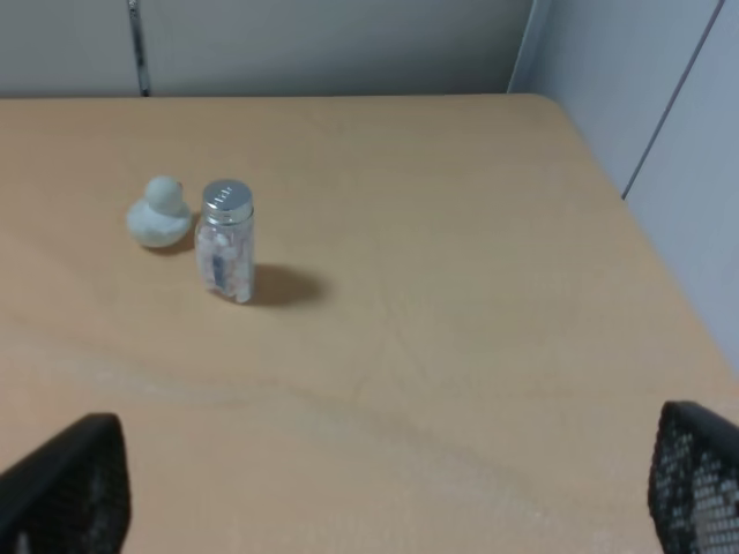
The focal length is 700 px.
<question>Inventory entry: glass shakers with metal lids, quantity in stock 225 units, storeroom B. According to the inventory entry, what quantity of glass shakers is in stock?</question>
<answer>225 units</answer>
<question>distance from camera to the spot at pixel [84, 60]? [millimeters] Use a full sentence.</question>
<answer>Looking through the camera, the spot at pixel [84, 60] is about 616 millimetres away.</answer>
<question>How far from the camera would you say the point located at [647, 104] is? [millimeters] Use a full sentence.</question>
<answer>The range from the camera to the point located at [647, 104] is 582 millimetres.</answer>
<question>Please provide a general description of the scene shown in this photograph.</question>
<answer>A small pale duck-shaped figure and a clear shaker with a silver-coloured lid stand close together on a light brown tabletop. Plain grey panels rise behind the table and along its right side. Two dark gripper fingers are partly visible at the lower corners of the view.</answer>
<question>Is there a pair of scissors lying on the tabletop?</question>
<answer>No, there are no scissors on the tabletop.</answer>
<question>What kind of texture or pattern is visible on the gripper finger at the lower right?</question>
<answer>A grid of small raised bumps</answer>
<question>What's the distance between the spot at pixel [156, 461] and the point located at [647, 104]? [millimeters] Use a full sentence.</question>
<answer>Going straight from the spot at pixel [156, 461] to the point located at [647, 104] covers 462 millimetres.</answer>
<question>Tell me the distance from the viewpoint to the spot at pixel [56, 462]. [millimeters] Answer in a sentence.</question>
<answer>The distance from the camera to the spot at pixel [56, 462] comes out to 88 millimetres.</answer>
